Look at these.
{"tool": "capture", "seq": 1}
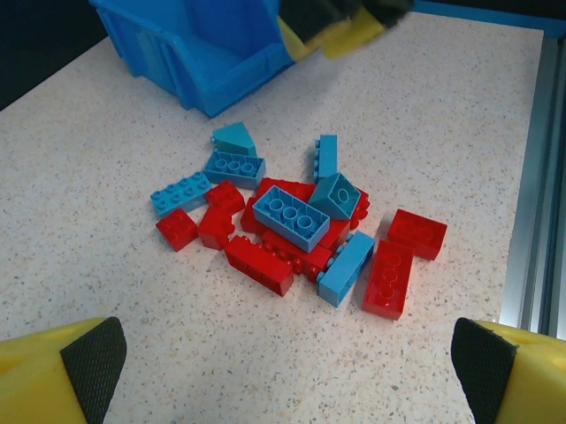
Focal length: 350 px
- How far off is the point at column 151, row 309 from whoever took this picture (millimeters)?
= 319
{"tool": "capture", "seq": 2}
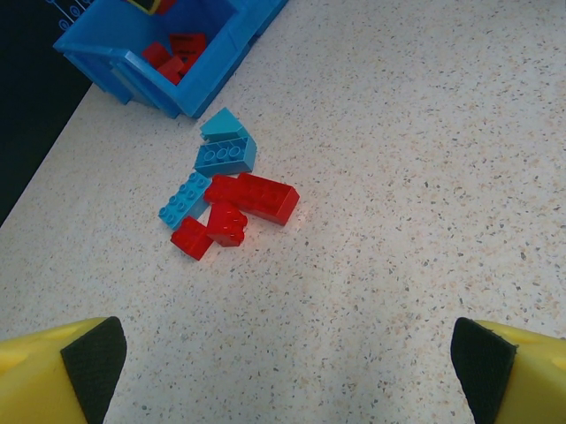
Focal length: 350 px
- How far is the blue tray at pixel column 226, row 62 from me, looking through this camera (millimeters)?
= 433
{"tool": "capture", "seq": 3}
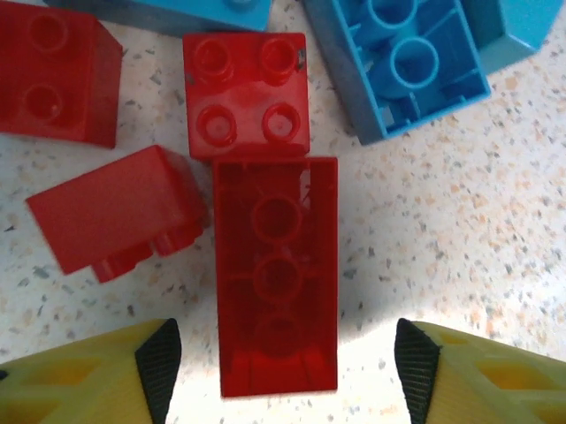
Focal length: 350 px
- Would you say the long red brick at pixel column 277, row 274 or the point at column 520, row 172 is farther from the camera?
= point at column 520, row 172
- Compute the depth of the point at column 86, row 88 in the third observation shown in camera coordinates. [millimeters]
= 85
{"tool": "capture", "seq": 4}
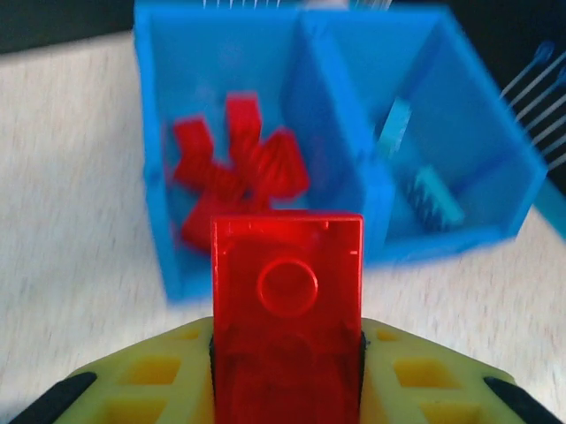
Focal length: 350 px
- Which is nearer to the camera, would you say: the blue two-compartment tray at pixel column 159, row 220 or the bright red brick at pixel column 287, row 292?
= bright red brick
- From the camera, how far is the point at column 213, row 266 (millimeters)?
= 74
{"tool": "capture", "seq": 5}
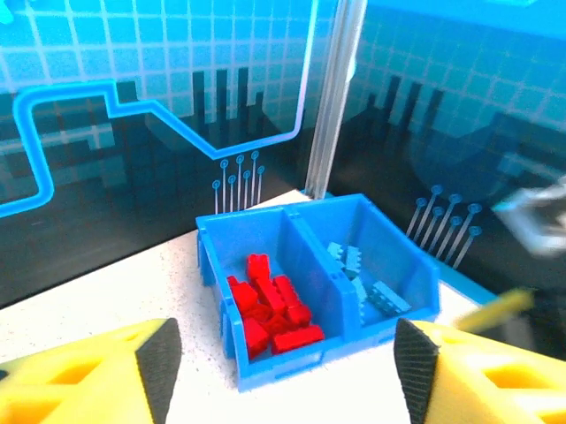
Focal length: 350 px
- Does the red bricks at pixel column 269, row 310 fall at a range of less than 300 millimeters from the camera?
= No.
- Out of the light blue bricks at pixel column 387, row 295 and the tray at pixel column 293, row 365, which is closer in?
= tray
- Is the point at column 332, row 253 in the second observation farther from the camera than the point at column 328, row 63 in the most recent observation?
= No.
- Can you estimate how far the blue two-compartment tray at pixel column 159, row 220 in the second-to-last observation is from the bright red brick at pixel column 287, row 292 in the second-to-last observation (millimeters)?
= 152
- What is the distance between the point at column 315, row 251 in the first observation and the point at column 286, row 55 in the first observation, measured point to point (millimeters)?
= 315
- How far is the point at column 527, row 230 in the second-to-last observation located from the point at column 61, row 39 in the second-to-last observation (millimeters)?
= 570
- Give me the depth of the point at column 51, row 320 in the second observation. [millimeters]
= 386
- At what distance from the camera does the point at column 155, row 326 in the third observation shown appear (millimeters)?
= 83
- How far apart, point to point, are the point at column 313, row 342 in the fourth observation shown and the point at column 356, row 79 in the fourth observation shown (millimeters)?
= 379
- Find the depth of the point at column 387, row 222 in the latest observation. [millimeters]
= 578
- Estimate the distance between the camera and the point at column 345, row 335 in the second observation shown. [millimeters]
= 252
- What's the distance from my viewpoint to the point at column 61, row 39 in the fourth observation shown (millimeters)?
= 382
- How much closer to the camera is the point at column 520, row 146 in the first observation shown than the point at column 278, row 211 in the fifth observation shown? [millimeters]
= 164
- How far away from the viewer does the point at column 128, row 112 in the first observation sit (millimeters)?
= 496
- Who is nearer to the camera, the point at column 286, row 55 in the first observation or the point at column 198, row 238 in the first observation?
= point at column 198, row 238 in the first observation
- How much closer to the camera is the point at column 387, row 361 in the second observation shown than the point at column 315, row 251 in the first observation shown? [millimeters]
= 73
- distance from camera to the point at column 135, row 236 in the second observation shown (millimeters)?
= 394
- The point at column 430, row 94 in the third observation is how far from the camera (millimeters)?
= 97
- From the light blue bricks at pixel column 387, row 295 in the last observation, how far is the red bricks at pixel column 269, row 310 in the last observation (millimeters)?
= 192
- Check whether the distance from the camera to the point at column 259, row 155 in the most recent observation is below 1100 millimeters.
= Yes.
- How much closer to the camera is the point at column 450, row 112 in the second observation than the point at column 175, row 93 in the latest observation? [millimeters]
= 214
